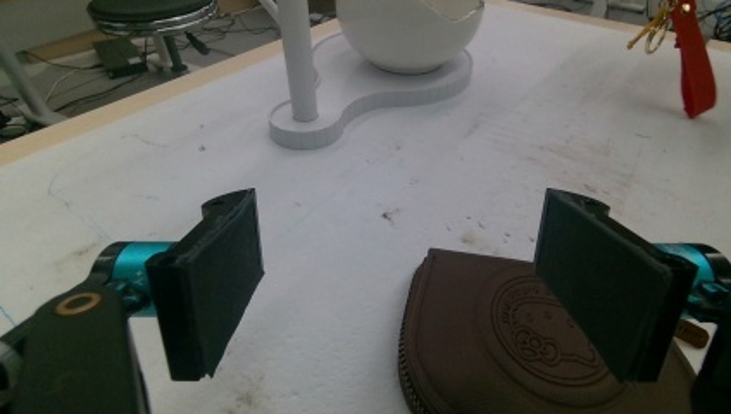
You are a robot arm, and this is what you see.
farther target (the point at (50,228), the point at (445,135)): The point at (445,135).
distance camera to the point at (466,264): 6.9 inches.
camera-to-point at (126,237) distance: 8.7 inches.
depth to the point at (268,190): 10.0 inches.
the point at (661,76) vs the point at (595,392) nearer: The point at (595,392).
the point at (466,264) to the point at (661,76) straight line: 15.5 inches.
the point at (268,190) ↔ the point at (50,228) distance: 5.1 inches.
